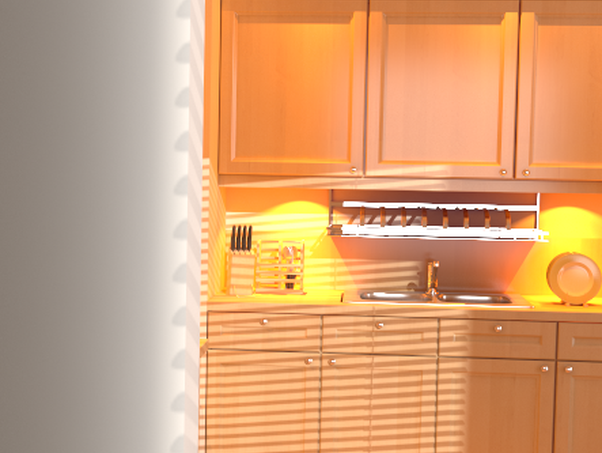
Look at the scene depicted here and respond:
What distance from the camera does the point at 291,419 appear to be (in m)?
4.72

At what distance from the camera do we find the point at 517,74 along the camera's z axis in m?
4.90

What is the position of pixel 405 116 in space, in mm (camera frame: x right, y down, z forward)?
(421, -444, 4911)

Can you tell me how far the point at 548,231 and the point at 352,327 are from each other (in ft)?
3.54

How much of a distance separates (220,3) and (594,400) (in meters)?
2.16

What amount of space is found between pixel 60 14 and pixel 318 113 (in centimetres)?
383

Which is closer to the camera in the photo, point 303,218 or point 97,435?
point 97,435

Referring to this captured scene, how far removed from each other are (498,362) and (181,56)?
12.2 ft

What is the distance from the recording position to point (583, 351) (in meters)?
4.64

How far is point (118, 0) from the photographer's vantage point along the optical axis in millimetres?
1120

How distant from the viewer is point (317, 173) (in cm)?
493

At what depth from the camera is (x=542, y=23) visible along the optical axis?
486 cm

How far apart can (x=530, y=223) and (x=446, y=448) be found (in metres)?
1.11

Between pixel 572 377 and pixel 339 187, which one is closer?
pixel 572 377

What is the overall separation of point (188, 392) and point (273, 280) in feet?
12.8

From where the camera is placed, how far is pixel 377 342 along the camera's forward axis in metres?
4.68

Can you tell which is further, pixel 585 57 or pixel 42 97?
pixel 585 57

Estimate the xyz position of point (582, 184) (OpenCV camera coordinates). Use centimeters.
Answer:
(113, -17, 491)

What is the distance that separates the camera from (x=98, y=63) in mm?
1123

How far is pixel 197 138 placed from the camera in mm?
1184

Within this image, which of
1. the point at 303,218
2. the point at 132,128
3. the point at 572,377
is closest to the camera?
the point at 132,128

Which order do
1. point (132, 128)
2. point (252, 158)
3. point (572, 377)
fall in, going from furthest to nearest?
point (252, 158) → point (572, 377) → point (132, 128)

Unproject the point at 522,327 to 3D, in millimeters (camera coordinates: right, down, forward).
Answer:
(845, 386, 4646)
